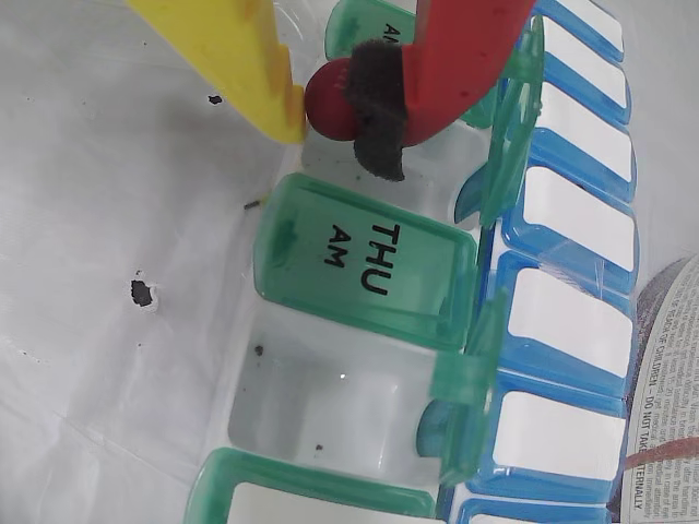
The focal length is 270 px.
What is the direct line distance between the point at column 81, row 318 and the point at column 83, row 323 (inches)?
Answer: 0.1 in.
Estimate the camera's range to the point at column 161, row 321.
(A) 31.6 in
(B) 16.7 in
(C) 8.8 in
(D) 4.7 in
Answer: (D) 4.7 in
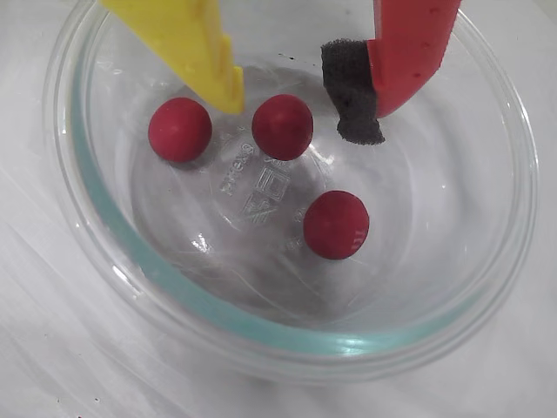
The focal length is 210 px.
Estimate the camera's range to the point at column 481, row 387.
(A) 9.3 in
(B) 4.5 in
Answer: (B) 4.5 in
